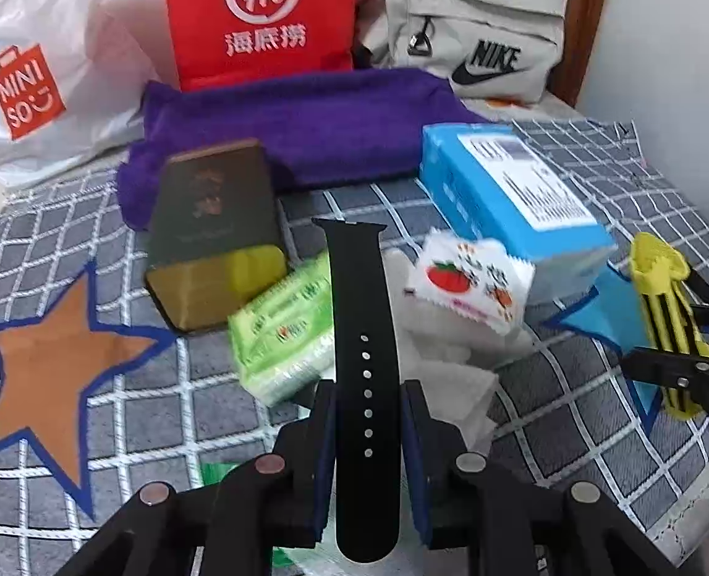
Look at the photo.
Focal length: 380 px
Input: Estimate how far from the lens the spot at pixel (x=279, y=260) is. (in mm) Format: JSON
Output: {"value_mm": 198}
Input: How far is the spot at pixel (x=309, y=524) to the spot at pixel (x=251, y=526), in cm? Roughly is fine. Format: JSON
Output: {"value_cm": 1}
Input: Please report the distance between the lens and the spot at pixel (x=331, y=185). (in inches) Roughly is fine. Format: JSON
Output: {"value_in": 13}
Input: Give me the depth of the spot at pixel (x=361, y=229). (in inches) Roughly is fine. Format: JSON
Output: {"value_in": 7}
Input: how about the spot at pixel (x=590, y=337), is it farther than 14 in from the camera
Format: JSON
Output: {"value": false}
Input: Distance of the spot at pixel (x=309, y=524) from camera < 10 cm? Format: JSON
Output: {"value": true}
